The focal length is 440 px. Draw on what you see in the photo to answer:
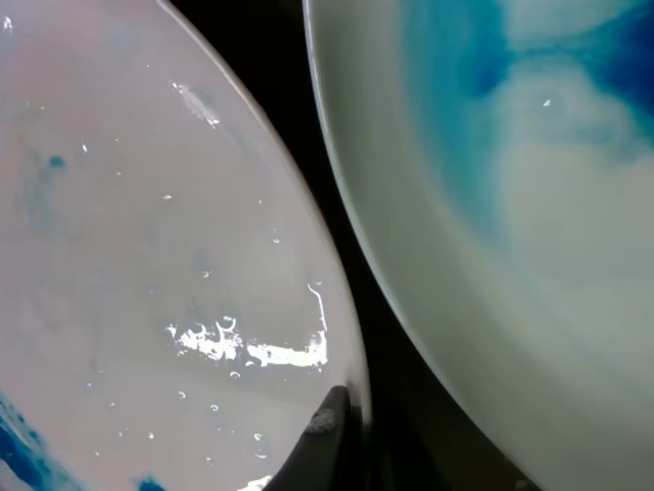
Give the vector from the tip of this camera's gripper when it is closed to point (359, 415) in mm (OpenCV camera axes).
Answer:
(-1, -1, -8)

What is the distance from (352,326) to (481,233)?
1.30 inches

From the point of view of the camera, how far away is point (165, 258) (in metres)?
0.105

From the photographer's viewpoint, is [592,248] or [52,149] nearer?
[592,248]

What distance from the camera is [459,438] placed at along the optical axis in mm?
99

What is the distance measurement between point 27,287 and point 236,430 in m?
0.067

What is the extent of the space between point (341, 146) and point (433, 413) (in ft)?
0.205

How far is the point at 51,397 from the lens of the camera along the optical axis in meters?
0.133

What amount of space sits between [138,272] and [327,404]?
57 mm

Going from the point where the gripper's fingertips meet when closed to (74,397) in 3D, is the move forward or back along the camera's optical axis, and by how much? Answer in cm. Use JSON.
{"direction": "forward", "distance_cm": 3.5}

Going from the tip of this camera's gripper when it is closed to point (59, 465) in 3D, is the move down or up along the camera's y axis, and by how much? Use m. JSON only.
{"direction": "down", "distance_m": 0.033}

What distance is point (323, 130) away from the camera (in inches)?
3.38

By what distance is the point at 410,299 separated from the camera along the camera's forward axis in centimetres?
9.0

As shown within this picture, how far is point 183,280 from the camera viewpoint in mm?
105

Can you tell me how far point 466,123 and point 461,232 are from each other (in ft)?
0.068

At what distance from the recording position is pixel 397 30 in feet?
0.257

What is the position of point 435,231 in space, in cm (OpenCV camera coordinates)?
(2.1, -0.3, 8.6)

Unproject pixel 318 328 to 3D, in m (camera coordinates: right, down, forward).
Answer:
(-0.002, 0.018, 0.097)

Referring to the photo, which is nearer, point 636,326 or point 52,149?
point 636,326

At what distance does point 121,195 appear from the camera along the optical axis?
105mm

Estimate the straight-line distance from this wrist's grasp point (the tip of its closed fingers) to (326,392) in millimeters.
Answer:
9

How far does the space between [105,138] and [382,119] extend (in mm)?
63

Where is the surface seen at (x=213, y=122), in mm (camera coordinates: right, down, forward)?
(-23, -25, 93)

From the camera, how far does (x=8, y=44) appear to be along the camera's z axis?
106 millimetres
